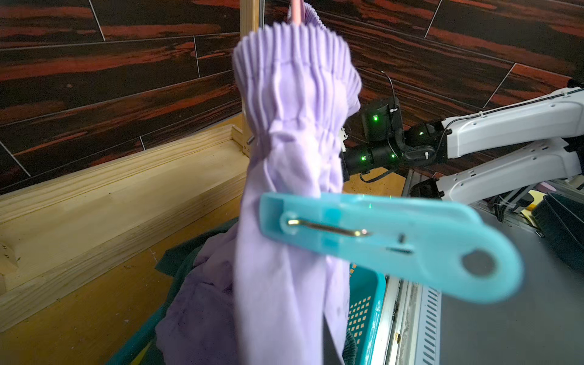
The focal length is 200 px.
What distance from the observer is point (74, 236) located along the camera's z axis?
1.300ft

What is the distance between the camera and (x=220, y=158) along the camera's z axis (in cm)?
62.8

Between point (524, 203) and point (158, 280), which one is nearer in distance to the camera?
point (158, 280)

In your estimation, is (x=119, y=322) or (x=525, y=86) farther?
(x=525, y=86)

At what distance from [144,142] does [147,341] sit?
553 mm

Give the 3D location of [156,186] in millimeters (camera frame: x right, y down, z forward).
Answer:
(-358, 4, 514)

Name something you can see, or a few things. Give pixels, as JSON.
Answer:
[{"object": "light-blue clothespin", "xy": [380, 240]}]

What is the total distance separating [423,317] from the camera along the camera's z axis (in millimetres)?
399

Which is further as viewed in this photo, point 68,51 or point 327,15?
point 327,15

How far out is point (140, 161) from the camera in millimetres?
521

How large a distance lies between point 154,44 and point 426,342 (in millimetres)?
860

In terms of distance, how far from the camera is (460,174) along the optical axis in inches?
16.86

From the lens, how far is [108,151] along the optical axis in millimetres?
538

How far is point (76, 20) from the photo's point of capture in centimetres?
39.4

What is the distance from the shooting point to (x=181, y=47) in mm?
578

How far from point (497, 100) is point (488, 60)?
0.101 meters

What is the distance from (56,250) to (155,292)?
201 mm

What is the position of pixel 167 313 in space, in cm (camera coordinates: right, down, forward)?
(-11.9, 10.9, 18.5)
